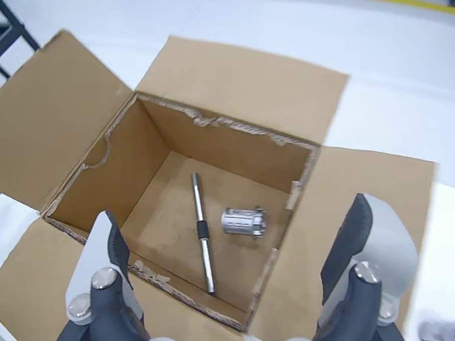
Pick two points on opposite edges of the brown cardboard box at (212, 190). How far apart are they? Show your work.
Actual span ≈ 49.9 cm
Edge pixels: (13, 197), (430, 184)
Span in the image = √((430 - 13)² + (197 - 184)²) = 417 px
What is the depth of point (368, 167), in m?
0.28
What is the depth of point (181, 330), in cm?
23.9
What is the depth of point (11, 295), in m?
0.27
